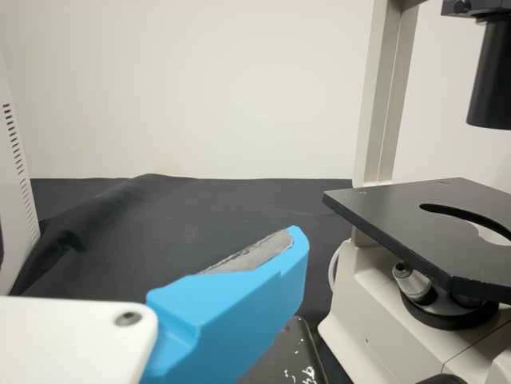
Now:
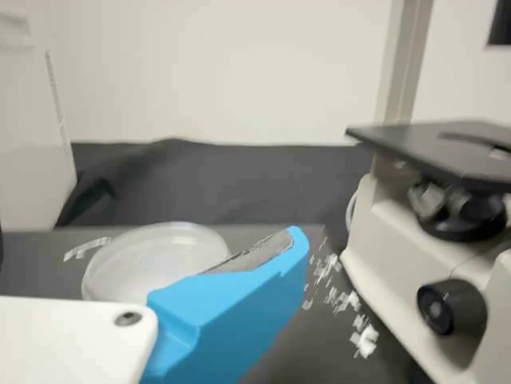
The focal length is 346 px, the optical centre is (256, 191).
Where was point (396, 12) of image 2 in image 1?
[371, 72]
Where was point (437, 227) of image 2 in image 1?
[425, 308]
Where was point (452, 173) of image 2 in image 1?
[439, 271]
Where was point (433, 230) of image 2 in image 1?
[421, 310]
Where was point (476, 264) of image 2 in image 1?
[469, 359]
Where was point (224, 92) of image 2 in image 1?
[202, 130]
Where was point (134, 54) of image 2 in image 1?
[108, 92]
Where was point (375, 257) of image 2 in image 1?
[360, 331]
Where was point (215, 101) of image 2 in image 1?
[193, 138]
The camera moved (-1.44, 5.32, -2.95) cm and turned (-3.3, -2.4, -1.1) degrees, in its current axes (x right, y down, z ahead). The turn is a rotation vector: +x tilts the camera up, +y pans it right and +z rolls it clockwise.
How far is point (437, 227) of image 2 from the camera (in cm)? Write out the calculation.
Same point in image 1: (425, 308)
Lens distortion: small
Corrected for the turn = (425, 308) rotated by (3.3, 2.4, 1.1) degrees = (438, 292)
Shift in y = 292 - 227 = 65 px
Pixels from centre = 292 - 191 = 101 px
Depth = (focal length · move down - pixels from centre · move ahead) / shift = (346 · 5.32 - 101 · (-2.95)) / 65 = (1840.72 - (-297.95)) / 65 = 2138.67 / 65 = 32.9 cm
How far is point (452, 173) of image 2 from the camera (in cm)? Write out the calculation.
Same point in image 1: (439, 271)
Lens distortion: small
Corrected for the turn = (439, 271) rotated by (3.3, 2.4, 1.1) degrees = (454, 256)
Shift in y = 256 - 173 = 83 px
Pixels from centre = 256 - 191 = 65 px
Depth = (focal length · move down - pixels from centre · move ahead) / shift = (346 · 5.32 - 65 · (-2.95)) / 83 = (1840.72 - (-191.75)) / 83 = 2032.47 / 83 = 24.5 cm
